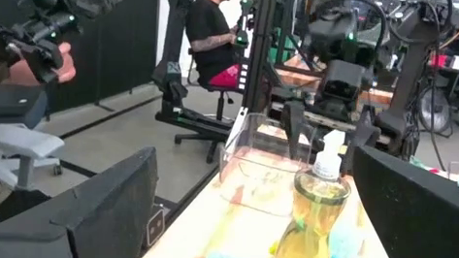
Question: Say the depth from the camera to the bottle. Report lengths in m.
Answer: 0.344 metres.

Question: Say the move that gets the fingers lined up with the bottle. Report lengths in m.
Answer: Right 0.086 metres, down 0.149 metres.

